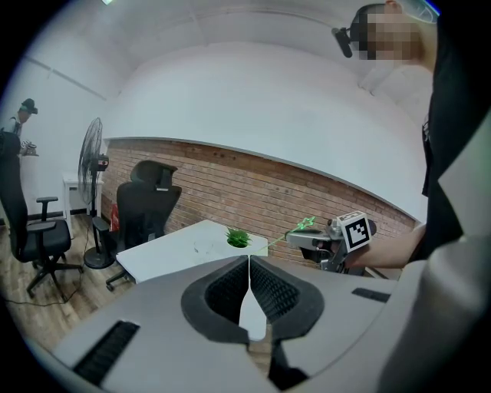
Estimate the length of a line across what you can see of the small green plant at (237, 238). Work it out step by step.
Physical span ~ 11.8 cm
Opposite edges: (227, 237), (250, 240)
Span in the image = sqrt((250 - 227)**2 + (240 - 237)**2) = 23 px
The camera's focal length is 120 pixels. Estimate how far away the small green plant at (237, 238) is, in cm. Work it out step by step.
Distance from the camera = focal length * physical span / span in the image = 120 * 11.8 / 23 = 61.6 cm
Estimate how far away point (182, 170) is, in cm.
109.5
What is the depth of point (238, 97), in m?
0.883
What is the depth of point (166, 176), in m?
0.669
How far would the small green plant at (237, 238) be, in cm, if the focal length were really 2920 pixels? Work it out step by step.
Distance from the camera = focal length * physical span / span in the image = 2920 * 11.8 / 23 = 1498.1 cm
